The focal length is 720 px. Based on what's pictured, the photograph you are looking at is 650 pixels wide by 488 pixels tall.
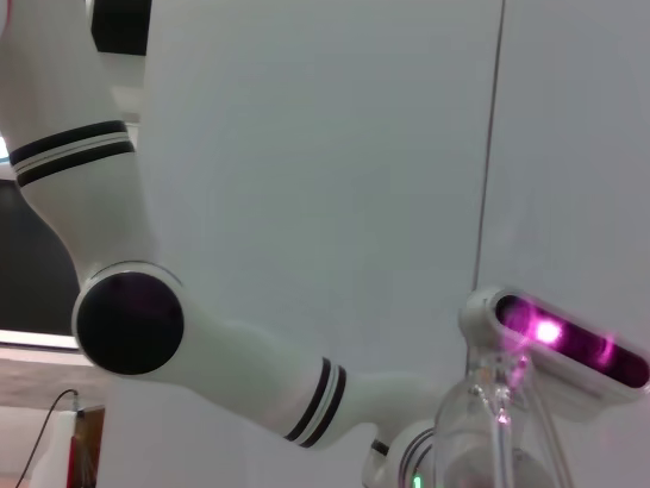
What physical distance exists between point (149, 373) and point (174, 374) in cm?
1.5

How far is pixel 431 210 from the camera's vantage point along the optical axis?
0.758 metres

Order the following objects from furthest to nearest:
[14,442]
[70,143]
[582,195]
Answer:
[14,442]
[582,195]
[70,143]

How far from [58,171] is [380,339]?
436 mm

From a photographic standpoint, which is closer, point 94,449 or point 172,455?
point 172,455

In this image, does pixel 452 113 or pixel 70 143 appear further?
pixel 452 113

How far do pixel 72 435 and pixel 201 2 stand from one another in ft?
5.331

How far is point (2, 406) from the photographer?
439.9cm

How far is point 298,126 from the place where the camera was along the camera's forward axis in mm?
768

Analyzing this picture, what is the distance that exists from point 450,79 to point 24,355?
4.453m

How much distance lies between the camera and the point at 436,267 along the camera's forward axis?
75.7 cm

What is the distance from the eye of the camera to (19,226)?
446.0 centimetres

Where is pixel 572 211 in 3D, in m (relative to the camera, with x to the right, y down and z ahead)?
(0.254, -0.034, 0.748)

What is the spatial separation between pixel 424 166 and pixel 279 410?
1.247 feet

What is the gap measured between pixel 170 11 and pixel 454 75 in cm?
30.9

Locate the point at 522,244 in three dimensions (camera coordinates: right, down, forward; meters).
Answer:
(0.204, 0.001, 0.751)

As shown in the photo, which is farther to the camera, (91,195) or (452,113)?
(452,113)

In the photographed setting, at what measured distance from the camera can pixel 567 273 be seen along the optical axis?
0.746 m

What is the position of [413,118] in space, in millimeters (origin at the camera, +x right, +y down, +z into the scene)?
(93, -132, 761)

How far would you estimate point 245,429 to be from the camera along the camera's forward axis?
0.776 metres

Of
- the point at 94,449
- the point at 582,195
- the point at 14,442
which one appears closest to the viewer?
the point at 582,195

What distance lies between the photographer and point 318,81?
0.768 metres

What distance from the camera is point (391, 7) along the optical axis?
0.766m
